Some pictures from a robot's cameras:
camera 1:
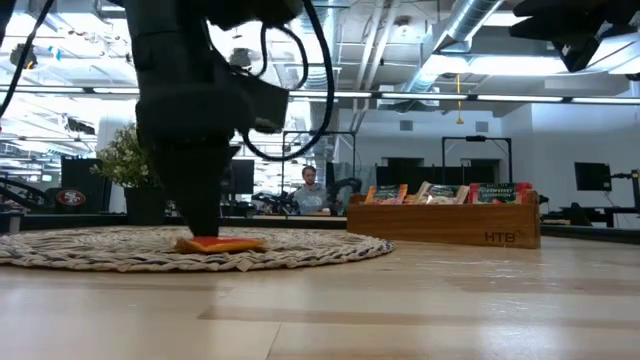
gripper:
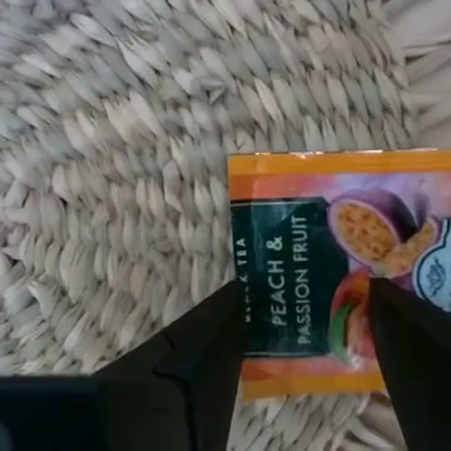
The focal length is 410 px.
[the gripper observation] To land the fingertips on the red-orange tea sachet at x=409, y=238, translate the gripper 0.9 in to the right, 0.8 in up and 0.2 in back.
